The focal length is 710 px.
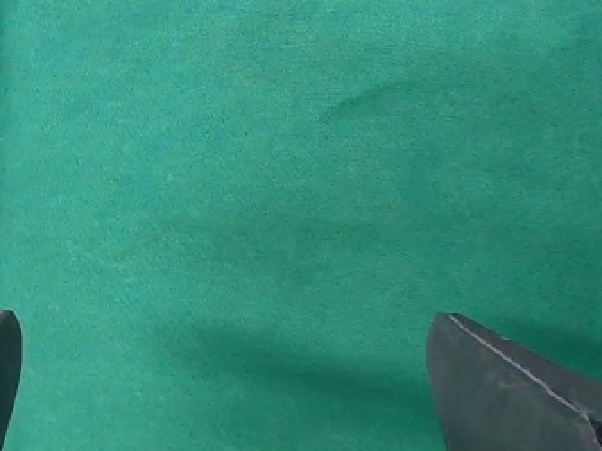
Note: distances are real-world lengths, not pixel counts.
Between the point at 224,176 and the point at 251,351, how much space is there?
53 millimetres

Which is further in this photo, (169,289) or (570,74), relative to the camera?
(169,289)

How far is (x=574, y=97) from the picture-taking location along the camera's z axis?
7.51 inches

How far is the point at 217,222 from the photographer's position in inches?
8.26

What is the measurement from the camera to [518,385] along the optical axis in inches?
4.10

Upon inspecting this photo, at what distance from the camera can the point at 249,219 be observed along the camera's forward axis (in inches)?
8.19

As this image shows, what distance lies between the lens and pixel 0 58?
222mm

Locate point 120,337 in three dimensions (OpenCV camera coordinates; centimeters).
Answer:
(-5.7, 3.5, 21.7)

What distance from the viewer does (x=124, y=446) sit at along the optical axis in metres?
0.218

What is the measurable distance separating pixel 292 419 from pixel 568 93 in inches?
4.61

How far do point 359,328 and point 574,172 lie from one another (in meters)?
0.070

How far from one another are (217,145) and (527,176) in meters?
0.086

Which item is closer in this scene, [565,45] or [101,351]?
[565,45]

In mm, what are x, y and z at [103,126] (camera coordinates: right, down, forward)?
(-62, -31, 216)

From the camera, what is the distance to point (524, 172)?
0.635ft

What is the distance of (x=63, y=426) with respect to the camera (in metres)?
0.222

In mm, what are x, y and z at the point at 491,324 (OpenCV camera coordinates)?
(51, 27, 196)

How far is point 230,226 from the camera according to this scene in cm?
20.9

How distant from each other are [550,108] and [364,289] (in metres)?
0.069

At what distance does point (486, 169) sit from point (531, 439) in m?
0.106
